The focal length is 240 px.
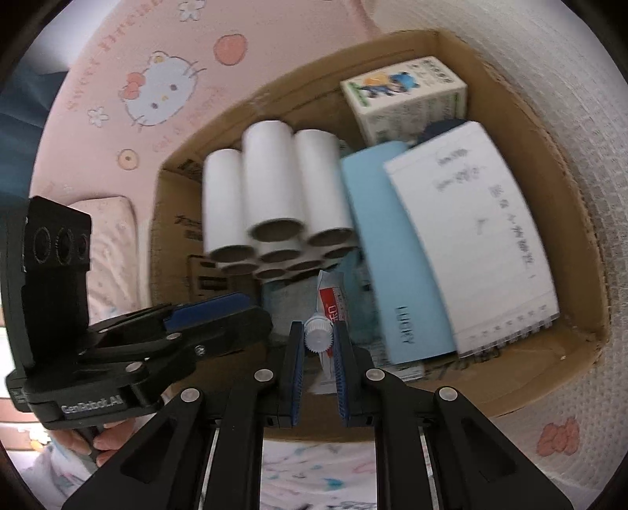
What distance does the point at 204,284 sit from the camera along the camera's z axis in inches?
8.77

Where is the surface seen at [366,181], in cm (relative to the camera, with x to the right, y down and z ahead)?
(3.7, -6.1, 16.1)

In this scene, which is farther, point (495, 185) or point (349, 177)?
point (349, 177)

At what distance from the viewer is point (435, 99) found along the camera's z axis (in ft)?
0.409

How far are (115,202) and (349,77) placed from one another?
63.6 centimetres

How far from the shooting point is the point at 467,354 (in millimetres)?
117

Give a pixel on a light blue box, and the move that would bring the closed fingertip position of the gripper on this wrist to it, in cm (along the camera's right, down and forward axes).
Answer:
(388, 242), offset (4.7, -5.2, 2.2)

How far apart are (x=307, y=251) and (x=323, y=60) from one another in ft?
0.561

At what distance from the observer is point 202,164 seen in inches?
8.62

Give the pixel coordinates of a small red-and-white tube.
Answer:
(332, 294)

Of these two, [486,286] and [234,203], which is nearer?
[486,286]

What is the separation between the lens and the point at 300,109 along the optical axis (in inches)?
7.30

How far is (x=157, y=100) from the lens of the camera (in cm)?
31.2

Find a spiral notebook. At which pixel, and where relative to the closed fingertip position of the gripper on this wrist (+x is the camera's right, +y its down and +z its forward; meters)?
[471, 228], offset (0.090, -0.059, -0.012)

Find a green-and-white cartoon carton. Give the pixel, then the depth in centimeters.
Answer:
(404, 98), 12.8 centimeters

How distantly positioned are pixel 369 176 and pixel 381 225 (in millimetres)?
37

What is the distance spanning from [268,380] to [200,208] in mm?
231

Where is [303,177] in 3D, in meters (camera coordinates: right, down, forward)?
(-0.008, -0.069, 0.175)

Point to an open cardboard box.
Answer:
[580,250]

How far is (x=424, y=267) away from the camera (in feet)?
0.455

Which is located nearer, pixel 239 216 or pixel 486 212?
pixel 486 212

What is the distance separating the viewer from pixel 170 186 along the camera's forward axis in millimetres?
220
